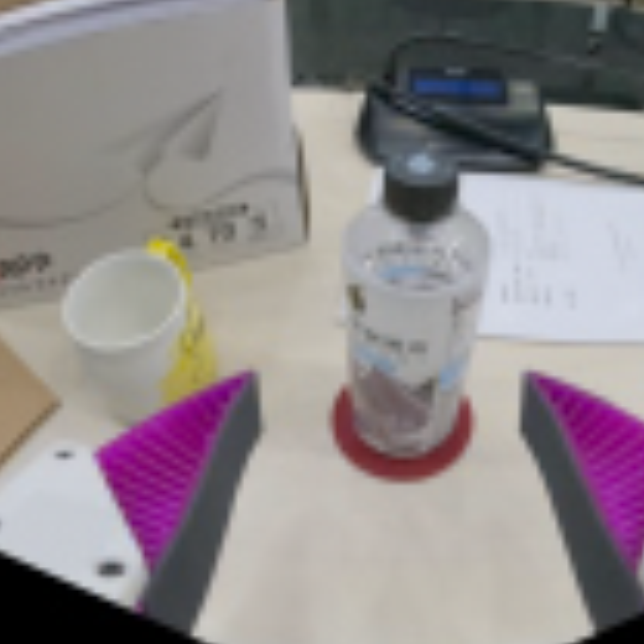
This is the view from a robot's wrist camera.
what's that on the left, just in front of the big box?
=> It's a white mug with a yellow handle.
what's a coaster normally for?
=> It goes under a drink to protect the surface from moisture and marks.
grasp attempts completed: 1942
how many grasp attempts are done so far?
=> 1942 grasp attempts have been completed.
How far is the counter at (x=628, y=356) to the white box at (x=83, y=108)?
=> 0.419 meters
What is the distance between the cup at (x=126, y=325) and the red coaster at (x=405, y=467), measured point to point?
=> 0.209 meters
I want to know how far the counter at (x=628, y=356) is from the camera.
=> 0.358 meters
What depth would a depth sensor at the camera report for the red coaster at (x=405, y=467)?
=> 0.323 meters
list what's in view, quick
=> clear bottle, red coaster, mug, white box, paper, dark device with a screen, gripper fingers
